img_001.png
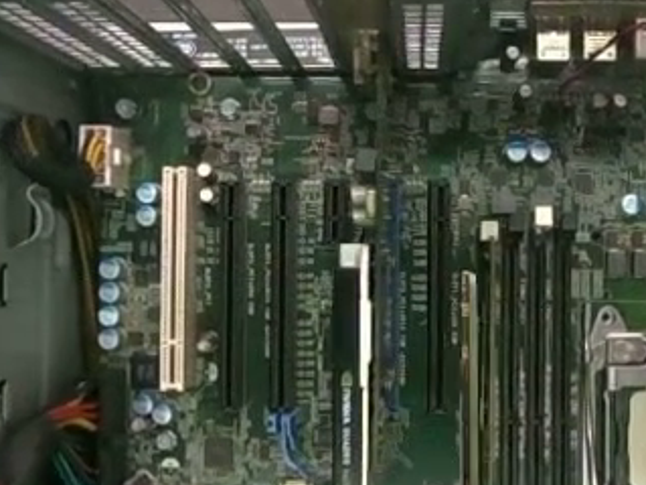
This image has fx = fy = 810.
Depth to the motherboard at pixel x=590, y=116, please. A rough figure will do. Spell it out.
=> thirty-one centimetres
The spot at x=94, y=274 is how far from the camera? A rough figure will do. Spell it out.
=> thirty-three centimetres
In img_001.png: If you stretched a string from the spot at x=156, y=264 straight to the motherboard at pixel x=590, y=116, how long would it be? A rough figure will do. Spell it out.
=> eighteen centimetres
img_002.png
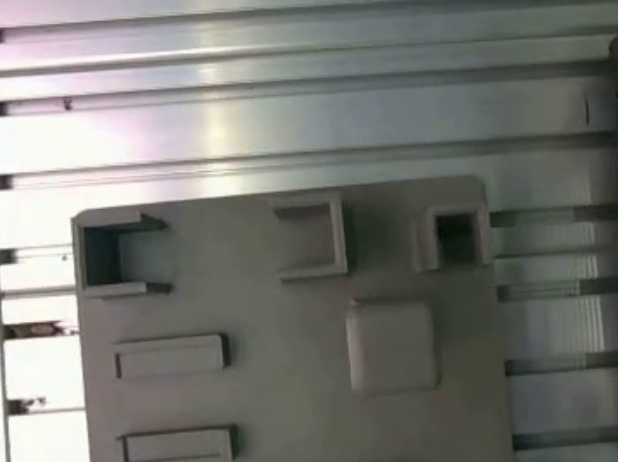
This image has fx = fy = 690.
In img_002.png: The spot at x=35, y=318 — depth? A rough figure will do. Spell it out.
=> thirty-seven centimetres
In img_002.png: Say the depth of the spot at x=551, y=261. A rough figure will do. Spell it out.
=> thirty-six centimetres
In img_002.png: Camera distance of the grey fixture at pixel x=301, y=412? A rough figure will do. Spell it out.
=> thirty-five centimetres
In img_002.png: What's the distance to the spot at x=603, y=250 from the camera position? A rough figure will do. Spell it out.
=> thirty-six centimetres
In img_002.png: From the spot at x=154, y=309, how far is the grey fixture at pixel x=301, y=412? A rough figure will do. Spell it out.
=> nine centimetres
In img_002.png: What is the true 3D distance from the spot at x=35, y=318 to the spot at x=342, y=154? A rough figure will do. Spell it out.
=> eighteen centimetres
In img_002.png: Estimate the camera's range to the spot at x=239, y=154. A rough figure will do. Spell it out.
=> thirty-seven centimetres
